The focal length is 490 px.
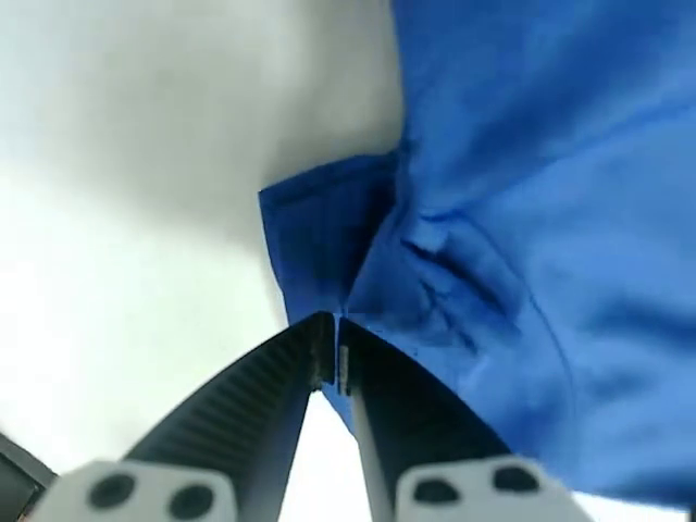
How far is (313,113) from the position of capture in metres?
0.109

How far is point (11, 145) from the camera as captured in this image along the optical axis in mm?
122

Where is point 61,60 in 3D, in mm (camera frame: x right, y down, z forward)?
(-66, -44, 108)

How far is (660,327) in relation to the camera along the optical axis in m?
0.128

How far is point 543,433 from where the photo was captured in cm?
15.4

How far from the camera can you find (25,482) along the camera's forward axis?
22.4 cm

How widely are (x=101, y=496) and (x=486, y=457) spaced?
0.196ft

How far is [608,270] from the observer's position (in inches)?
4.73

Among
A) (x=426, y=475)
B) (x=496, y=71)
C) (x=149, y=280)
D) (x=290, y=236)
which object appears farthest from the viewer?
(x=149, y=280)

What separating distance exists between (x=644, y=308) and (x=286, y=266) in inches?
3.66

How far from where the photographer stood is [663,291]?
122 millimetres

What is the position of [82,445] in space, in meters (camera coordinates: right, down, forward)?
(-0.116, 0.077, 0.206)

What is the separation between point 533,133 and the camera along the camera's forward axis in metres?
0.102

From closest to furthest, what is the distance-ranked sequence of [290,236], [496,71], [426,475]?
[426,475] → [496,71] → [290,236]

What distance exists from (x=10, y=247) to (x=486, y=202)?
0.444ft

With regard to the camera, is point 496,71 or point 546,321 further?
point 546,321

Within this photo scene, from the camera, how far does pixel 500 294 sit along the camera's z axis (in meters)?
0.126

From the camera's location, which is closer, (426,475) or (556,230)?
(426,475)

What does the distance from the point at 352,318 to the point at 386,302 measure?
11 millimetres

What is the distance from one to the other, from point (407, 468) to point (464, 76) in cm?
7.5

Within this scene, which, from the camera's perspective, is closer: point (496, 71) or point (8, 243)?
point (496, 71)

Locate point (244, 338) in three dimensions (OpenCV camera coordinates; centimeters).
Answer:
(-3.7, 2.5, 15.8)

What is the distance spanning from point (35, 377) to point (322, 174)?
143 mm
